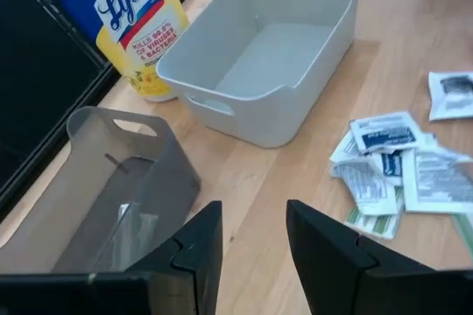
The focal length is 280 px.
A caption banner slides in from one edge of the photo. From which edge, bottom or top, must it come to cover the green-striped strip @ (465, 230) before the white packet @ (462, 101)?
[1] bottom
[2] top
[1] bottom
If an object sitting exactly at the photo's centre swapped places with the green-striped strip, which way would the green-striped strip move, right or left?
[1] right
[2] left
[2] left
